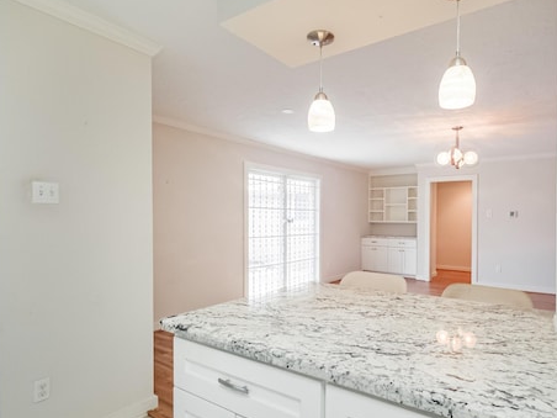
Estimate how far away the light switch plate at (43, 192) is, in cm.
169.2
